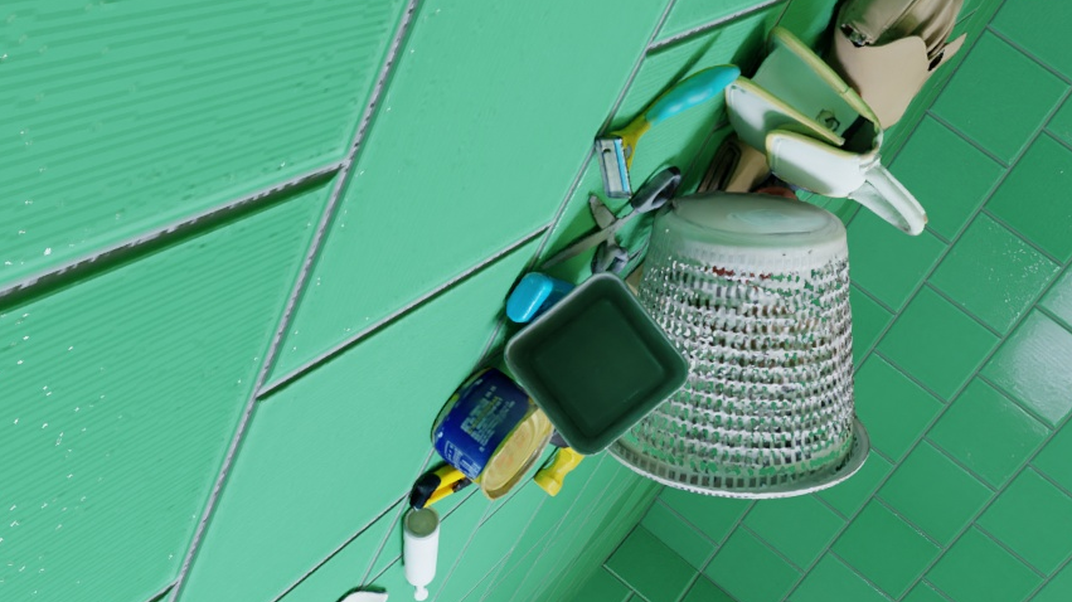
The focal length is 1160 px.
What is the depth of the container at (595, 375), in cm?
76.7
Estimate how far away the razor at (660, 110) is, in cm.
70.2
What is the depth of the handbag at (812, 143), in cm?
87.0
